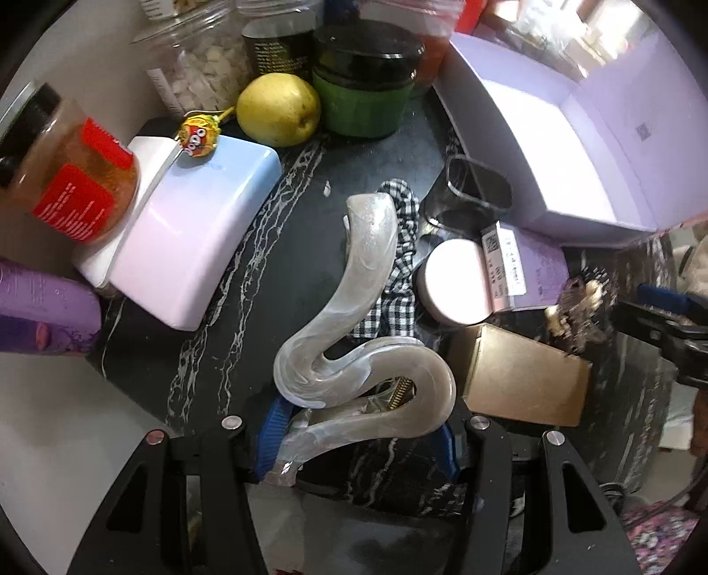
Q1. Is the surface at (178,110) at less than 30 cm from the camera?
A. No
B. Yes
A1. B

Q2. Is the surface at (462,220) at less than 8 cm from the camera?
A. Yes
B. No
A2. B

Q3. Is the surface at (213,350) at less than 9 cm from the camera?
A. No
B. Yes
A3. A

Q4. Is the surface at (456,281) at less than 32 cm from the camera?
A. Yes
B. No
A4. A

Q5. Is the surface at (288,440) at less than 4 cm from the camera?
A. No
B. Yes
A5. A

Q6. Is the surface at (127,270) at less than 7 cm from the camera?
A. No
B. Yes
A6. A

